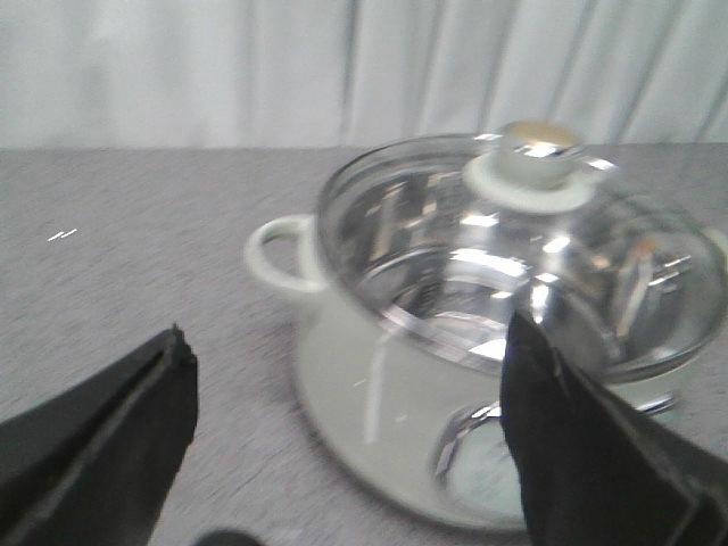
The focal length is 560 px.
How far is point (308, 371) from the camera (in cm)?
33.2
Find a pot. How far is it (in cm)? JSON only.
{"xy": [378, 324], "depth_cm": 26.4}
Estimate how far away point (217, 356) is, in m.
0.409
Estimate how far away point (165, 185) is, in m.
0.600
